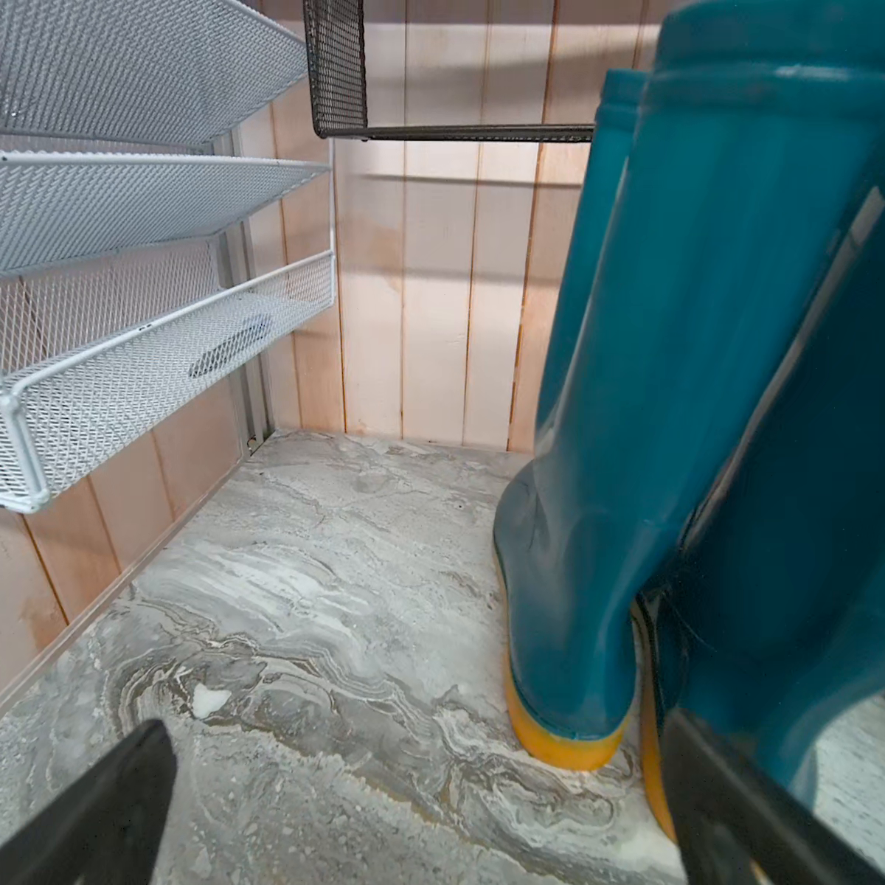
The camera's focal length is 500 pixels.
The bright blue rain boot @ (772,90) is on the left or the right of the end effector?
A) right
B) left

A

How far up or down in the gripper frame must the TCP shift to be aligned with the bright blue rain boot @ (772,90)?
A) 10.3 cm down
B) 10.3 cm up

B

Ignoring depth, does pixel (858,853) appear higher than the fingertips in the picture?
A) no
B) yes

A

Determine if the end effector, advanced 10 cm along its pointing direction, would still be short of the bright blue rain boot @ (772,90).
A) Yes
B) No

B

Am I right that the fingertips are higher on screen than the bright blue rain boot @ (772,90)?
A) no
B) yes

A

